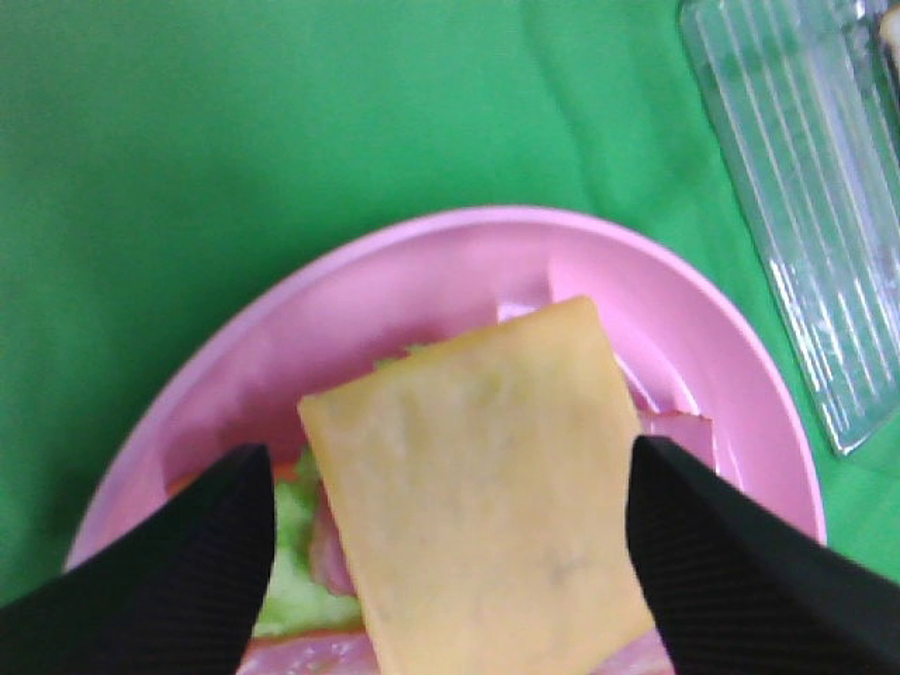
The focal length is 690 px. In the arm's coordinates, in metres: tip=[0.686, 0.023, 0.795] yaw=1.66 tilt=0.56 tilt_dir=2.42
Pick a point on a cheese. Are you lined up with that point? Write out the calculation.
Cheese: at (473, 460)
Going straight down, the gripper lands at: (379, 452)
Error right in the picture ≈ 0.024 m
Error up in the picture ≈ -0.003 m
Picture right, in the arm's axes = (cos(yaw), sin(yaw)) = (cos(1.66), sin(1.66)) = (-0.089, 0.996)
Picture up, in the arm's axes = (-sin(yaw), cos(yaw)) = (-0.996, -0.089)
Move = error right × picture right + error up × picture up = 0.024 × (-0.089, 0.996) + (-0.003) × (-0.996, -0.089) = (0.001, 0.024) m
Target = tip + move = (0.686, 0.023) + (0.001, 0.024) = (0.687, 0.047) m
Distance to move = √(0.001² + 0.024²) = 0.024 m
Lined up (within 0.02 m)? 0.024 ≥ 0.02, so no
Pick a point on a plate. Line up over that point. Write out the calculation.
Plate: at (429, 277)
Going straight down, the gripper lands at: (379, 452)
Error right in the picture ≈ 0.019 m
Error up in the picture ≈ 0.040 m
Picture right, in the arm's axes = (cos(yaw), sin(yaw)) = (cos(1.66), sin(1.66)) = (-0.089, 0.996)
Picture up, in the arm's axes = (-sin(yaw), cos(yaw)) = (-0.996, -0.089)
Move = error right × picture right + error up × picture up = 0.019 × (-0.089, 0.996) + 0.040 × (-0.996, -0.089) = (-0.042, 0.015) m
Target = tip + move = (0.686, 0.023) + (-0.042, 0.015) = (0.644, 0.038) m
Distance to move = √((-0.042)² + 0.015²) = 0.045 m
Lined up already (within 0.02 m)? 0.045 ≥ 0.02, so no
